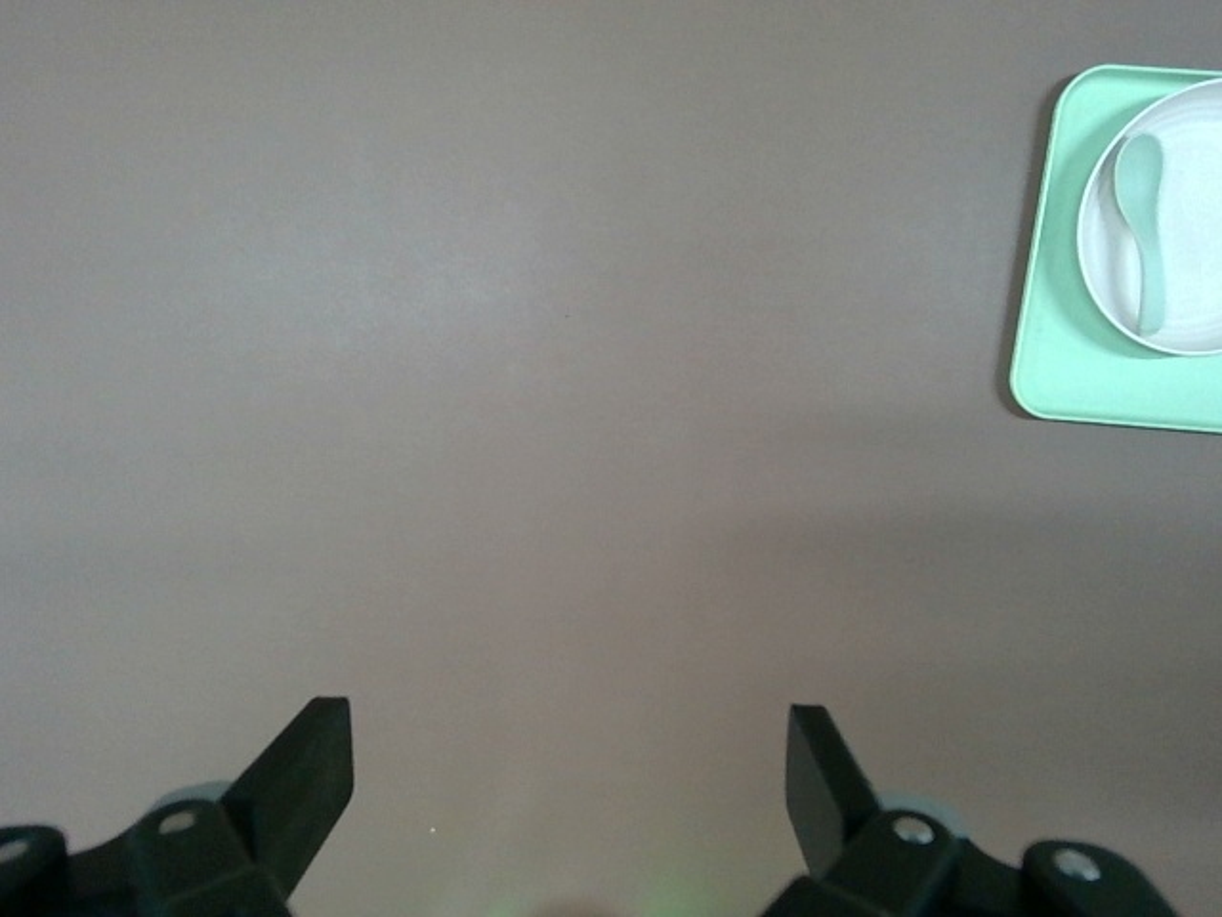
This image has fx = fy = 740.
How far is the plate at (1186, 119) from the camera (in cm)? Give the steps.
Real size ≈ 18.2 cm
Edges: (1149, 106), (1149, 346)
Size in pixels = 346 − 106 = 240 px
Depth = focal length × real size ÷ size in pixels = 740 × 18.2 ÷ 240 = 56.1 cm
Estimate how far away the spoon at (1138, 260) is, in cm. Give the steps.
Real size ≈ 15.3 cm
Edges: (1137, 134), (1140, 335)
Size in pixels = √((1140 − 1137)² + (335 − 134)²) = 201 px
Depth = focal length × real size ÷ size in pixels = 740 × 15.3 ÷ 201 = 56.3 cm
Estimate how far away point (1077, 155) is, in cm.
57.1
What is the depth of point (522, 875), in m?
0.683
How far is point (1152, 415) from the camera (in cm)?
59.9
